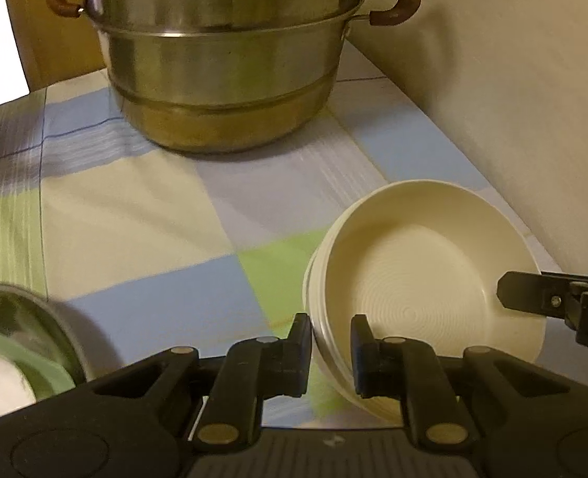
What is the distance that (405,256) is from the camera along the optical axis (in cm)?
19.8

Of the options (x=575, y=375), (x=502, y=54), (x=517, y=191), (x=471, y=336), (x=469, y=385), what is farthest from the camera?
(x=517, y=191)

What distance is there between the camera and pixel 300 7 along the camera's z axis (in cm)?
26.6

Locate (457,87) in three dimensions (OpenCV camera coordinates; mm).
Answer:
(191, -180, 409)

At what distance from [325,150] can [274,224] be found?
112 millimetres

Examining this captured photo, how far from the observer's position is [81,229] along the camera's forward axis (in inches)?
12.49

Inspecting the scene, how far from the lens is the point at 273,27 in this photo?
10.65 inches

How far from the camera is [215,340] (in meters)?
0.27

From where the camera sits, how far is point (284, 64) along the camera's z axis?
30.4cm

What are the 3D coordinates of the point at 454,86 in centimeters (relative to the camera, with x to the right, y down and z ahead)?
(19.0, -18.3, 41.3)

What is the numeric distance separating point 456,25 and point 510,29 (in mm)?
79

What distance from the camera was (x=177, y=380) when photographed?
0.265 ft

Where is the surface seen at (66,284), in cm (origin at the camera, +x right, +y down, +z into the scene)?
(-19.1, 3.9, 28.6)

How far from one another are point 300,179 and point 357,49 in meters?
0.30

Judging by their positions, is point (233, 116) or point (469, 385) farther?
point (233, 116)

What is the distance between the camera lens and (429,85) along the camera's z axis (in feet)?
1.49

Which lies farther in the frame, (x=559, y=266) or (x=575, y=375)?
(x=559, y=266)

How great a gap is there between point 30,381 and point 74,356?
0.172 feet

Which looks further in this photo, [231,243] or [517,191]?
[517,191]

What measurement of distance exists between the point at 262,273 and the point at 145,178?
0.15 m

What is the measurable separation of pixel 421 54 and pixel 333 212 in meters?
0.27

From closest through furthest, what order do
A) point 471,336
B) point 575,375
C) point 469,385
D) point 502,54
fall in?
1. point 469,385
2. point 471,336
3. point 575,375
4. point 502,54

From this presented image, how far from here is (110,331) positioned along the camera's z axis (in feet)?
0.88
